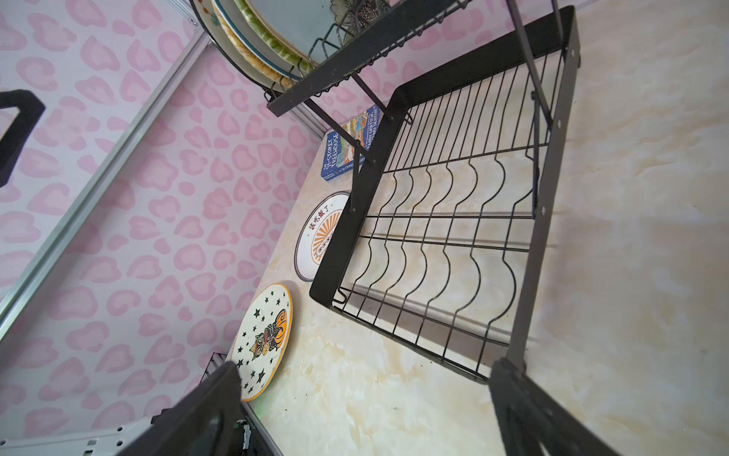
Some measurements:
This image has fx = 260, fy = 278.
The camera is separated from pixel (662, 320) by 8 inches.
The image puts pixel (458, 134) at a depth of 17 inches.
Of the two, pixel (330, 412) and pixel (120, 299), the one nearest the camera is pixel (330, 412).
The estimated distance from pixel (330, 412) to pixel (458, 134) is 18 inches.
